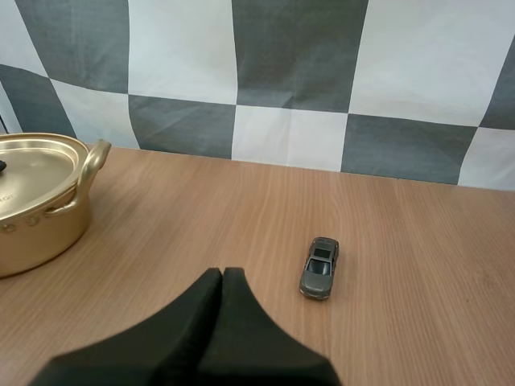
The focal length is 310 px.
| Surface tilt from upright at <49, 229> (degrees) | 13 |
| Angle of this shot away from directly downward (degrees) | 56 |
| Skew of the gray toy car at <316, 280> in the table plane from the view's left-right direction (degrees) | 70 |
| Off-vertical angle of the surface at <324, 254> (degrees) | 87 |
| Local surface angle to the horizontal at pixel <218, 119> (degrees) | 66 |
